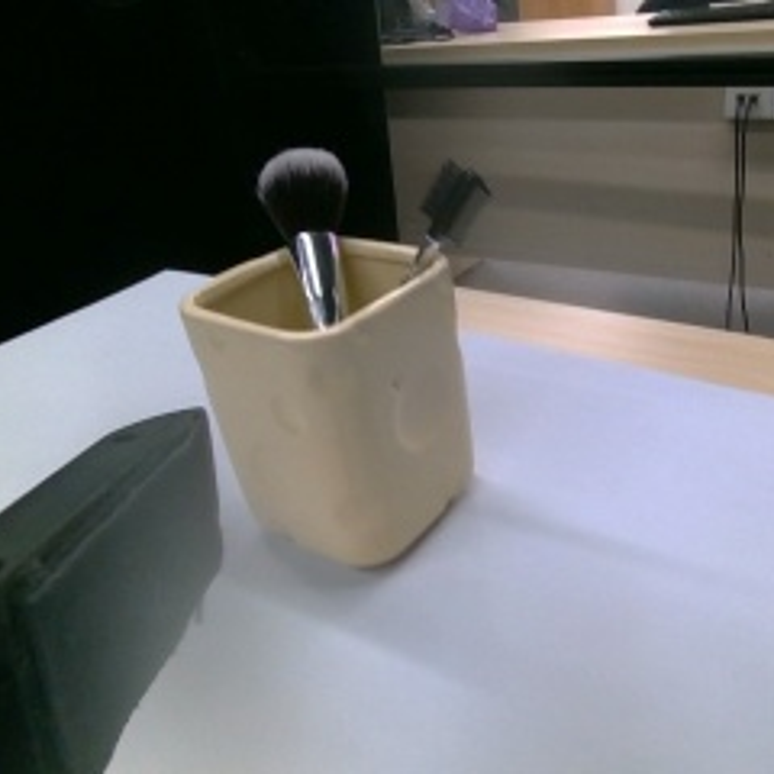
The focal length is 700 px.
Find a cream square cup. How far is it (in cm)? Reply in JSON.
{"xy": [337, 414], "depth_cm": 23.7}
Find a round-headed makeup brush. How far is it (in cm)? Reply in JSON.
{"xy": [307, 201], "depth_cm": 28.1}
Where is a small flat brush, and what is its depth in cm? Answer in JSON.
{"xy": [453, 201], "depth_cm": 25.7}
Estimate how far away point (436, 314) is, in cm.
26.1
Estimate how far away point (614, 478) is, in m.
0.312
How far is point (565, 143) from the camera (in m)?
1.509
